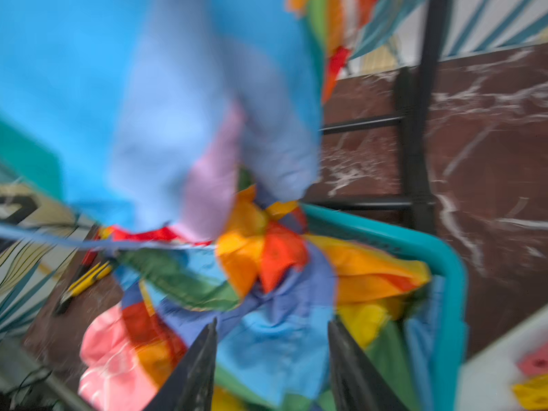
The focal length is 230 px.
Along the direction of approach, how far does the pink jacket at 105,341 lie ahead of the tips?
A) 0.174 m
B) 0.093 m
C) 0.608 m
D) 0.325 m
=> B
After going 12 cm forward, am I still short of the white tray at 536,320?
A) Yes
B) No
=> B
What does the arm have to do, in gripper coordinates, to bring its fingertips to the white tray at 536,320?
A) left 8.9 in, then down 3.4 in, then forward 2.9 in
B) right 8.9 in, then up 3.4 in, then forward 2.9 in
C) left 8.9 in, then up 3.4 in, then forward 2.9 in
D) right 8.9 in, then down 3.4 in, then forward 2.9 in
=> D
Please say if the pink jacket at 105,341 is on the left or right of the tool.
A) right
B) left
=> B
